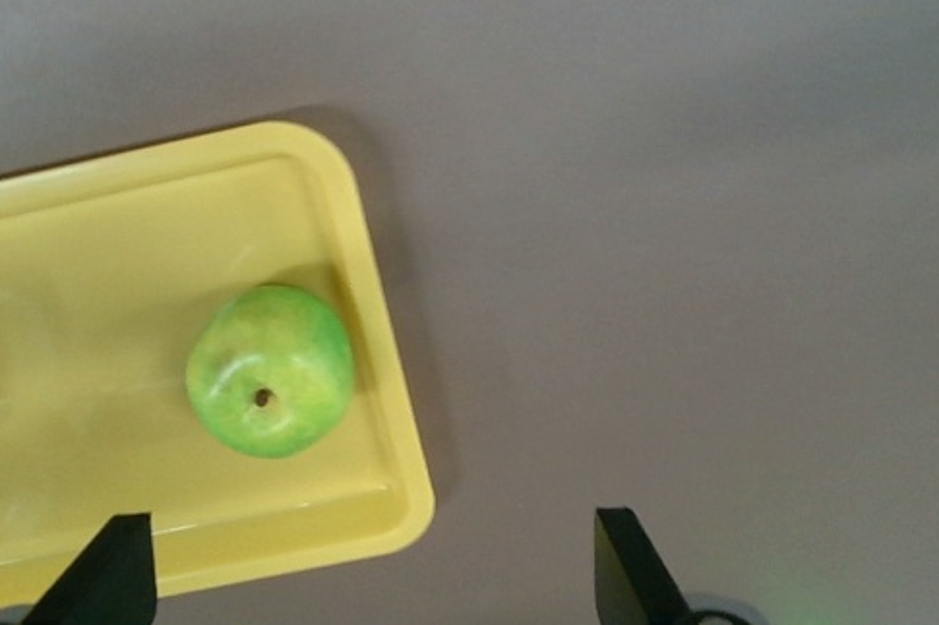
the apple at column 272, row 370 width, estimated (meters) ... 0.080
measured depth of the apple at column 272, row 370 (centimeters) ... 34.1
